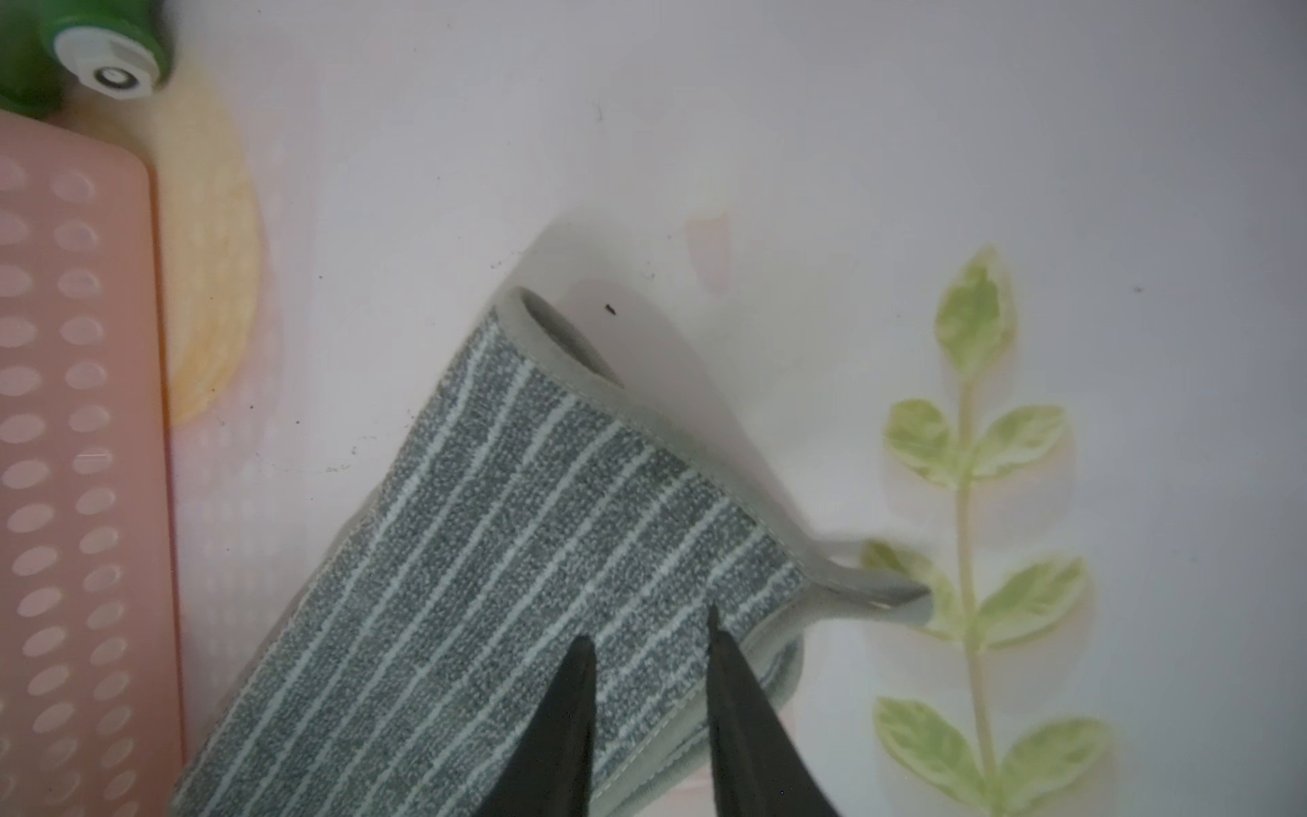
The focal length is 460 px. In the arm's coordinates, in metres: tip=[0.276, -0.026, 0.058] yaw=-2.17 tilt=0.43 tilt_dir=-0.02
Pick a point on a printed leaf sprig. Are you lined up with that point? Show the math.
Printed leaf sprig: at (1023, 611)
Going straight down, the gripper lands at: (683, 574)
Gap right in the image ≈ 0.090 m
Gap up in the image ≈ -0.002 m
Image right, in the arm's axes = (cos(yaw), sin(yaw)) = (cos(-2.17), sin(-2.17)) = (-0.564, -0.826)
Image up, in the arm's axes = (-sin(yaw), cos(yaw)) = (0.826, -0.564)
Move = gap right × image right + gap up × image up = 0.090 × (-0.564, -0.826) + (-0.002) × (0.826, -0.564) = (-0.052, -0.073) m
Goal = tip + move = (0.276, -0.026) + (-0.052, -0.073) = (0.224, -0.099) m
Length of the move = √((-0.052)² + (-0.073)²) = 0.090 m
Lined up (within 0.02 m)? 0.090 ≥ 0.02, so no
